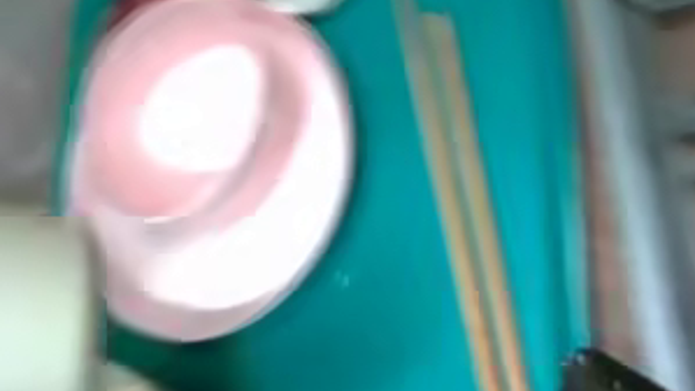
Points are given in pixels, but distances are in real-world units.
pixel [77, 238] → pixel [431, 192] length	7.8 in
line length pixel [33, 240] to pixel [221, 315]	7.9 in
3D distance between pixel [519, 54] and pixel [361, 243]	4.5 in
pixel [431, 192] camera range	14.2 in
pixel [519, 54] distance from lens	13.9 in
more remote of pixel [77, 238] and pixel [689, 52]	Pixel [689, 52]
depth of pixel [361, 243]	14.6 in
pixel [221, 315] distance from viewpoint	15.0 in
